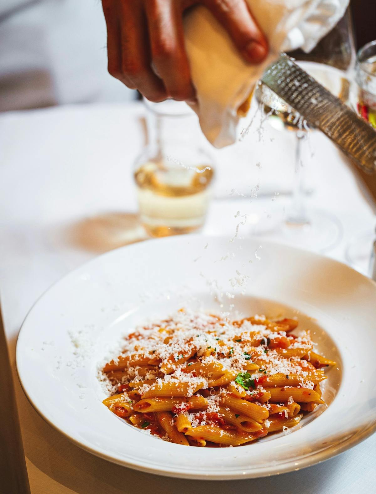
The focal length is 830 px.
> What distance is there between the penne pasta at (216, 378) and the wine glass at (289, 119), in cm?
Roughly 24.3 cm.
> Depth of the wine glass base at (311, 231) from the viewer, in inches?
Roughly 29.5 in.
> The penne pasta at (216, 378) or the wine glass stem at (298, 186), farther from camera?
The wine glass stem.
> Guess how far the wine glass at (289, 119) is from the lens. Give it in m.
Roughly 0.694 m.
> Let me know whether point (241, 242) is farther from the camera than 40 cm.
Yes.
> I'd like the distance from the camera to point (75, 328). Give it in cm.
Roughly 61.1 cm.
